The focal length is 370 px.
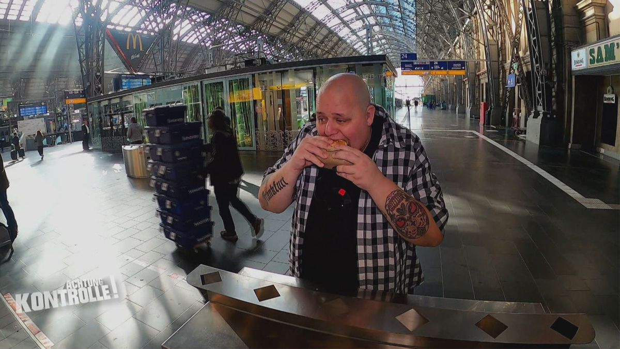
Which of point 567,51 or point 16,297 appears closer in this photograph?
point 16,297

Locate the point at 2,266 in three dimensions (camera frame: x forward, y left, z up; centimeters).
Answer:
(492, 411, -123)

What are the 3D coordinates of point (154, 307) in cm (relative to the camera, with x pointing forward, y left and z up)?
(364, 153, -132)

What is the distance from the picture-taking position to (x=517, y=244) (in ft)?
16.1

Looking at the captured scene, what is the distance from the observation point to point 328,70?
13367mm

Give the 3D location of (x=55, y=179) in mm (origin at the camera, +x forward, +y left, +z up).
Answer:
(11984, 8293, -151)

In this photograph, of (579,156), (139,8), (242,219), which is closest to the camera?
(242,219)

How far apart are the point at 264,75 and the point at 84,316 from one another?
12.1 metres

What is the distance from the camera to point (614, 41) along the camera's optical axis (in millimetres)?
8992

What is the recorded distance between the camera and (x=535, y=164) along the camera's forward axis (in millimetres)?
10445

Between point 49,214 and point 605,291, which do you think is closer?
point 605,291

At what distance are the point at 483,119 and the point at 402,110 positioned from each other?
105 ft

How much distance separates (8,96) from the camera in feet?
144

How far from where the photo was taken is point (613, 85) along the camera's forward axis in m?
11.0

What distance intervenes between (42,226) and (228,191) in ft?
12.9

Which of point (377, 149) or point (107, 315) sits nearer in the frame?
point (377, 149)

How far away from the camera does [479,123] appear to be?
25359 millimetres

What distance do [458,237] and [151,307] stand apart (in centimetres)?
405

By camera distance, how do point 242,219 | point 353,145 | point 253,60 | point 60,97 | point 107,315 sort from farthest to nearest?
point 60,97 → point 253,60 → point 242,219 → point 107,315 → point 353,145

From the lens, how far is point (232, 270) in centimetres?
436

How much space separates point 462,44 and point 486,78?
934 centimetres

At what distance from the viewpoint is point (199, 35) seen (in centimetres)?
3819

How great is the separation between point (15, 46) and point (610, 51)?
46.8 m
